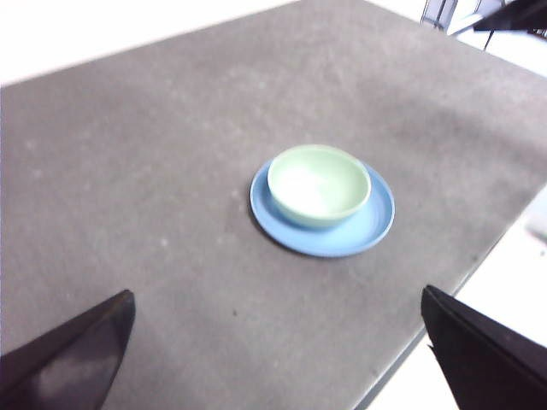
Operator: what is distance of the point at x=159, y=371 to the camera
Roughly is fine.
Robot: 389 mm.
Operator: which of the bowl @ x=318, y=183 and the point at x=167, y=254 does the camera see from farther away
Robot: The bowl @ x=318, y=183.
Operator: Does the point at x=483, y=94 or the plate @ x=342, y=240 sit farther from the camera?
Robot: The point at x=483, y=94.
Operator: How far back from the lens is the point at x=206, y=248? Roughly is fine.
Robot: 492 mm.
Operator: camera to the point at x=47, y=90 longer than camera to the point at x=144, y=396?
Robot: Yes.
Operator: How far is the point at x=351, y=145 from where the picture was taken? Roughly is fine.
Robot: 659 mm.
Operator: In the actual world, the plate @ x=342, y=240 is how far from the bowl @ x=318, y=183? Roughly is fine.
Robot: 106 mm.
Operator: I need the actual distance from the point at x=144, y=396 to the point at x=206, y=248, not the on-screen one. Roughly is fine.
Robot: 179 mm.
